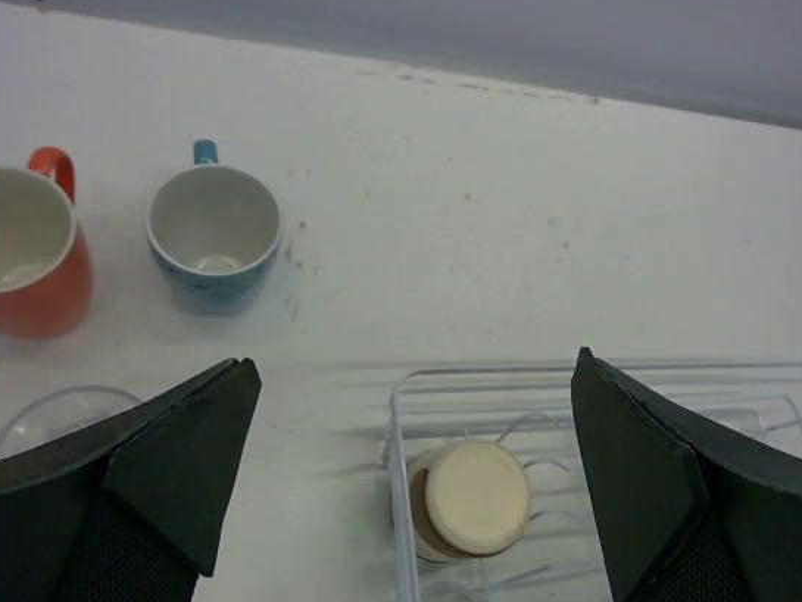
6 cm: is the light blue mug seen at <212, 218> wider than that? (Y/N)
Y

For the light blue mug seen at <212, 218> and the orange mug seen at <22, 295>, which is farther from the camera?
The light blue mug is further.

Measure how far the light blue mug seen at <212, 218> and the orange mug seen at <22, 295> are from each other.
Looks like 5.0 in.

